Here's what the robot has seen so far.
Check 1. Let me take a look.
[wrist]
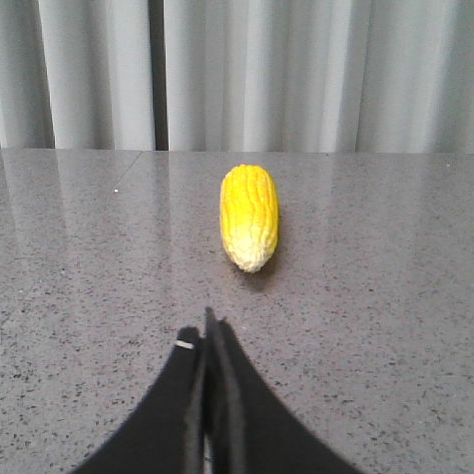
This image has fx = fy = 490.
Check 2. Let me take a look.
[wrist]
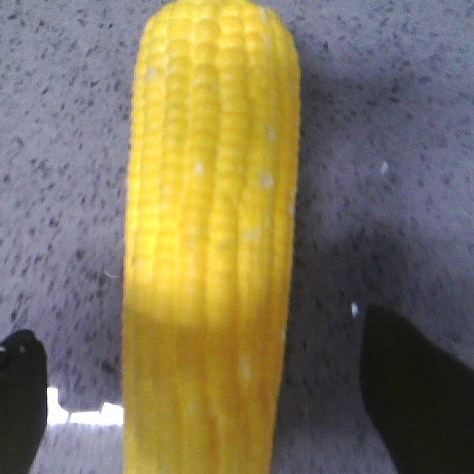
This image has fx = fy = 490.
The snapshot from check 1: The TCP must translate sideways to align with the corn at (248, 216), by 33 mm to the right.
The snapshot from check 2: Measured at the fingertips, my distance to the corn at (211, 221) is 36 mm.
